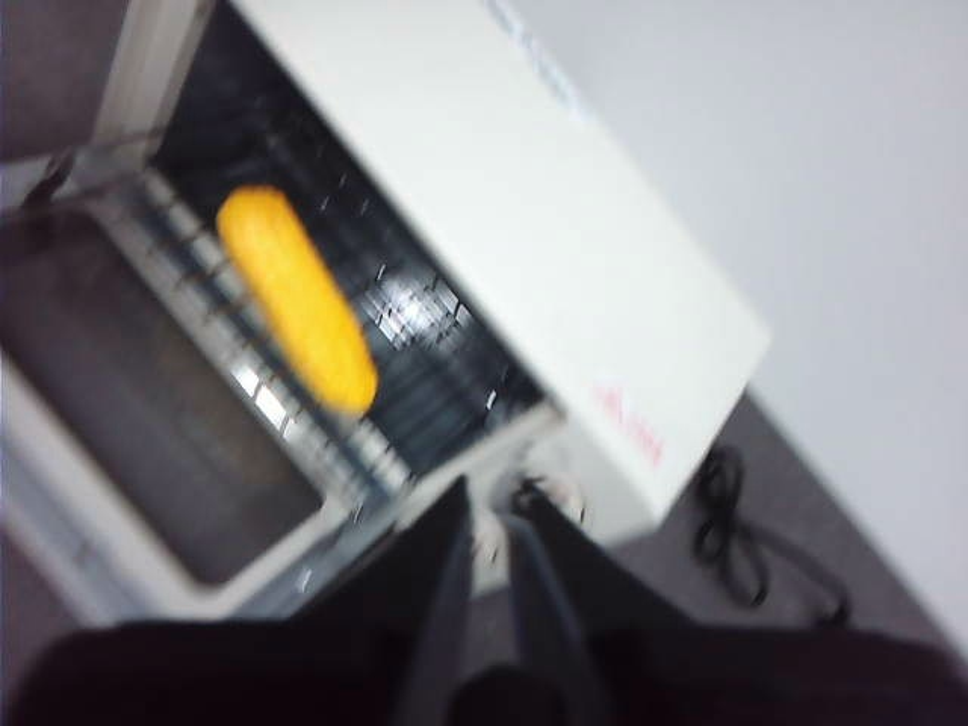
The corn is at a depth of 362mm.
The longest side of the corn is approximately 137mm.
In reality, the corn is 43mm wide.
